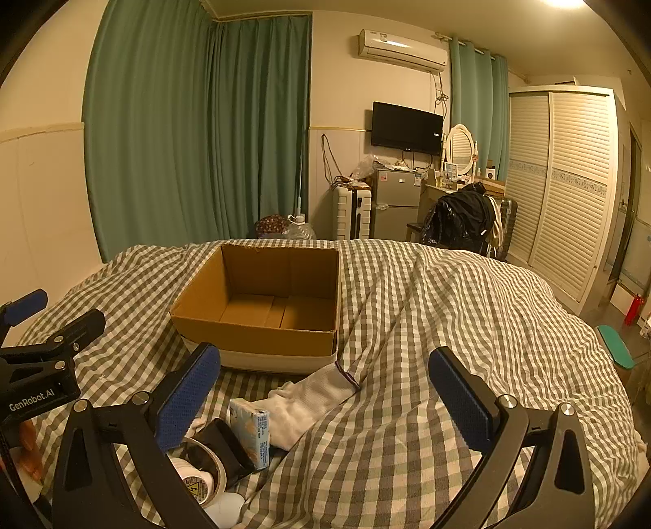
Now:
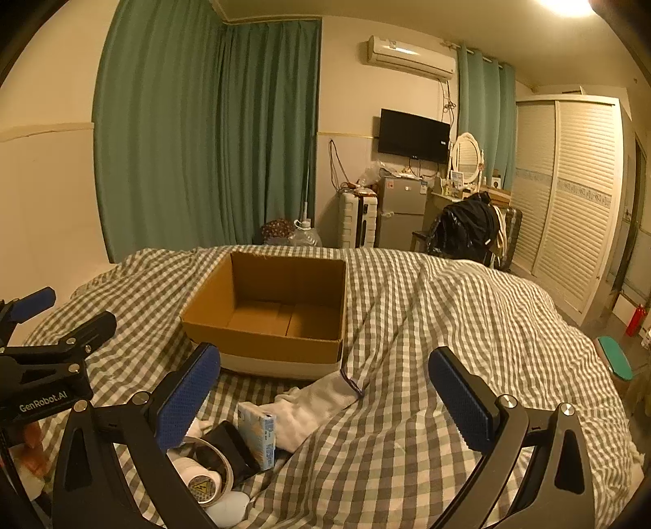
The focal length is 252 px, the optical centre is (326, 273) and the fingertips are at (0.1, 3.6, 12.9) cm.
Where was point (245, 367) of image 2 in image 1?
[238, 362]
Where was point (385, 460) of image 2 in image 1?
[385, 457]
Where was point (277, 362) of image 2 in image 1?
[271, 356]
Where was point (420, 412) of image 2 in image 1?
[421, 405]
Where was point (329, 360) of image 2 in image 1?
[324, 352]
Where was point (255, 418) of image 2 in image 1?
[247, 414]
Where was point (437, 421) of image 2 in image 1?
[440, 413]
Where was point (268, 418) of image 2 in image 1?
[261, 414]
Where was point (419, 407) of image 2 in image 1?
[420, 399]
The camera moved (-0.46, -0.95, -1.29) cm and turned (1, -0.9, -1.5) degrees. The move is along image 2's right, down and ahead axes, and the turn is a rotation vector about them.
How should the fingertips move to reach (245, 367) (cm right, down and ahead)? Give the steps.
Same point in image 1: (238, 362)
Lens distortion: small
With the camera's turn undone = (238, 362) rotated by (-1, 0.9, 1.5) degrees = (240, 364)
Disparity in x = 240 − 245 = -5 px, too small to triangulate
Depth by eye ≈ 32.3 cm
Right of the camera ≈ -11.4 cm
Down from the camera ≈ 13.2 cm
From the fingertips = (right, down, depth) − fingertips = (-11.4, 13.2, 32.3) − (0.1, 3.6, 12.9) = (-11.5, 9.6, 19.4) cm
Would the fingertips close on that exact spot? no
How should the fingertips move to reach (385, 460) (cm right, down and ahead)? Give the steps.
Same point in image 1: (385, 457)
Lens distortion: too large to triangulate
Depth by eye ≈ 15.5 cm
Right of the camera ≈ 4.7 cm
Down from the camera ≈ 14.8 cm
From the fingertips = (right, down, depth) − fingertips = (4.7, 14.8, 15.5) − (0.1, 3.6, 12.9) = (4.6, 11.2, 2.6) cm
Would the fingertips close on that exact spot? no
